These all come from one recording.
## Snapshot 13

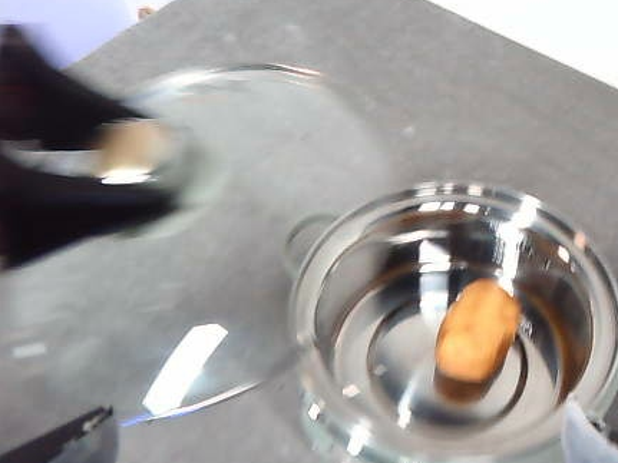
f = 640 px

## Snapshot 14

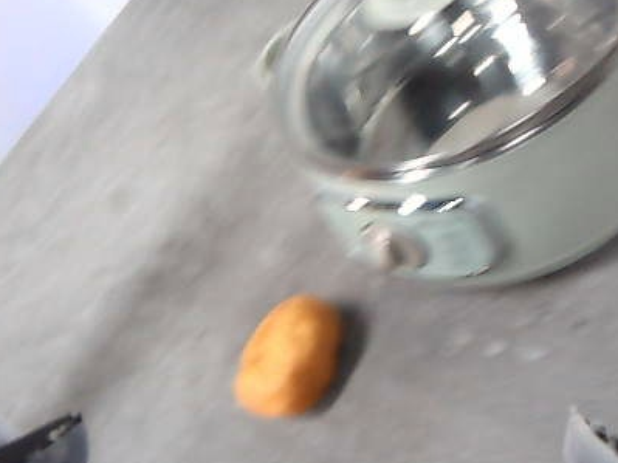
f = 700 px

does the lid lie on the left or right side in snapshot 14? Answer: right
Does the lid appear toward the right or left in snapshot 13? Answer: left
